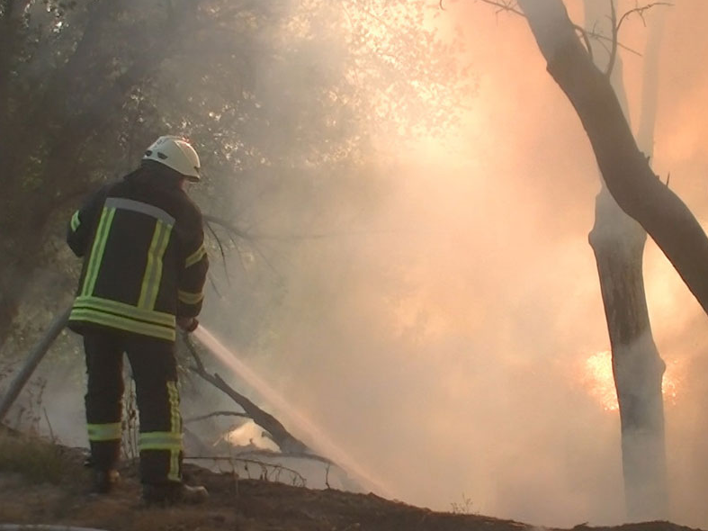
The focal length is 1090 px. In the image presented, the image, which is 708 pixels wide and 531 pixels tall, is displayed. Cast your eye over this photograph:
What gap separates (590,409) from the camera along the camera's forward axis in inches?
751

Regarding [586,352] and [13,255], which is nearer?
[13,255]

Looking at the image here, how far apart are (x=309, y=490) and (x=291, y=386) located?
2038 centimetres

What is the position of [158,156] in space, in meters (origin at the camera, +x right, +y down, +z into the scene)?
(-0.87, -0.49, 4.90)

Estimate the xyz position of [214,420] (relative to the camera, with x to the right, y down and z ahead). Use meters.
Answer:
(-2.07, 2.31, 16.41)

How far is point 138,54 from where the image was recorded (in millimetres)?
10430

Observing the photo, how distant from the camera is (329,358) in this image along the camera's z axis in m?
24.5

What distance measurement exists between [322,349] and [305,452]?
45.8ft

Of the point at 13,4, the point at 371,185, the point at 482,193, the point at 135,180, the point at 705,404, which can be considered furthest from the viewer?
the point at 482,193

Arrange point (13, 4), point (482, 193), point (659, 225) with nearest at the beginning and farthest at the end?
point (659, 225) < point (13, 4) < point (482, 193)

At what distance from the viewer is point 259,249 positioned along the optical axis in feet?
43.2

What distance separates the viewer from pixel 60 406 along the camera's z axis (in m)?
13.3

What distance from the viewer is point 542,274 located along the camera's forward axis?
21.0 metres

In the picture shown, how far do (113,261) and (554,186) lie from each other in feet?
45.9

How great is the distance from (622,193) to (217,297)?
11.0m

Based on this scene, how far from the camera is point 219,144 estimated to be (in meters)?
11.8

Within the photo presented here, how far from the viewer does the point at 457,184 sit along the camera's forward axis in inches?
782

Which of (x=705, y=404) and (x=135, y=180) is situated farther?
(x=705, y=404)

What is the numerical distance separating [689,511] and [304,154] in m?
7.47

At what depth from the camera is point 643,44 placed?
14118mm

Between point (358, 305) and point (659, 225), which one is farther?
point (358, 305)

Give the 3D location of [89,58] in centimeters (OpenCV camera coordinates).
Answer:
(-250, -196, 1038)

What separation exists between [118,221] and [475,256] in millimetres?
17532
